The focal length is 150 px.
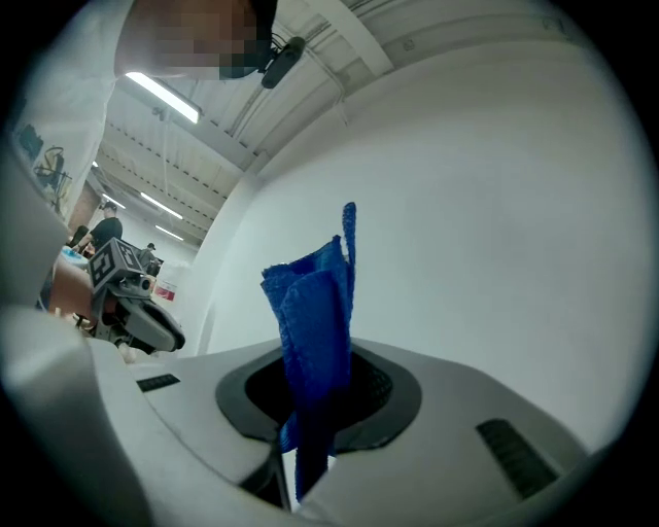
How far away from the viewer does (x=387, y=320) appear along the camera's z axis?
259 mm

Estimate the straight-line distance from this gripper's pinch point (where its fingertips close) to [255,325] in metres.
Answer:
0.569

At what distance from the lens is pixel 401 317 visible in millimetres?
245

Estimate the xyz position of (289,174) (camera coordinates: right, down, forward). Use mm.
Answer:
(-289, -629, 1039)

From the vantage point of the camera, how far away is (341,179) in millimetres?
571

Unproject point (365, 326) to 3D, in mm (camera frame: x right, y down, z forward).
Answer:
(69, 129, 282)

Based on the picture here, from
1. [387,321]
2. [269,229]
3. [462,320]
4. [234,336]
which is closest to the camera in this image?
[462,320]

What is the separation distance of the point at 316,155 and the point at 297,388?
1075 mm

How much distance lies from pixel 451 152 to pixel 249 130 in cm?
226.7

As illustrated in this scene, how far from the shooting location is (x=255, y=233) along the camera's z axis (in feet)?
3.177

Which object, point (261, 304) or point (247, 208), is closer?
point (261, 304)

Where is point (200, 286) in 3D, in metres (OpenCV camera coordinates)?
(-1.239, 0.256, 1.232)

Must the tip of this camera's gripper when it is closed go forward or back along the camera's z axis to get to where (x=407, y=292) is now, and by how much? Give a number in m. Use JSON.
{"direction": "forward", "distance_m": 0.149}

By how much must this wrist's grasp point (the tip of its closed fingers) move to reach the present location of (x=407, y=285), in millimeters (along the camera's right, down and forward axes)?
(147, -7, 155)

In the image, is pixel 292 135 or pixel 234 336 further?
pixel 292 135

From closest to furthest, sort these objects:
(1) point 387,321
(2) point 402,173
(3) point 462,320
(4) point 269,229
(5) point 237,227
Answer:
(3) point 462,320 < (1) point 387,321 < (2) point 402,173 < (4) point 269,229 < (5) point 237,227

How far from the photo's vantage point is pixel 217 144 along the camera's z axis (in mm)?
1532

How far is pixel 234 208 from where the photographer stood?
58.99 inches

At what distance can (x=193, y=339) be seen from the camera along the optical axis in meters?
1.103

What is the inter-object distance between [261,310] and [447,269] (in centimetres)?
61.3

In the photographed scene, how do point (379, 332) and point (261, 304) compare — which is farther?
point (261, 304)

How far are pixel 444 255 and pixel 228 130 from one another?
2672 millimetres

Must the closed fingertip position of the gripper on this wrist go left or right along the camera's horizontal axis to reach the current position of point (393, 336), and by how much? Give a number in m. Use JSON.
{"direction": "right", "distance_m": 0.117}

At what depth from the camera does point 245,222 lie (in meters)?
1.308

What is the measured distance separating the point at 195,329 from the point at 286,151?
1974 mm

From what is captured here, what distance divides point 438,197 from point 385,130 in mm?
485

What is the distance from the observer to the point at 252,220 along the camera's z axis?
1156mm
